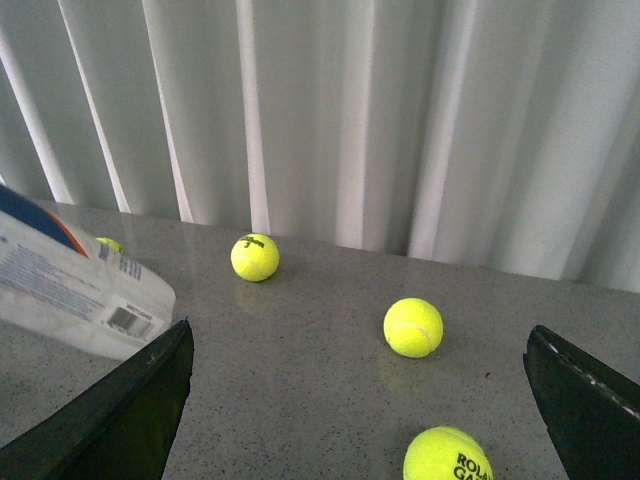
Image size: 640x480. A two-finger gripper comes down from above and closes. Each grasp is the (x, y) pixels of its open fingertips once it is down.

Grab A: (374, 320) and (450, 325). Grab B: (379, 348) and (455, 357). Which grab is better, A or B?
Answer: A

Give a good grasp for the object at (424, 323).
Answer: [[379, 328], [447, 330]]

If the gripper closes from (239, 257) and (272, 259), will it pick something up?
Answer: No

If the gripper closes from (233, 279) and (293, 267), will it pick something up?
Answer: No

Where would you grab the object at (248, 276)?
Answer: [[227, 266], [284, 254]]

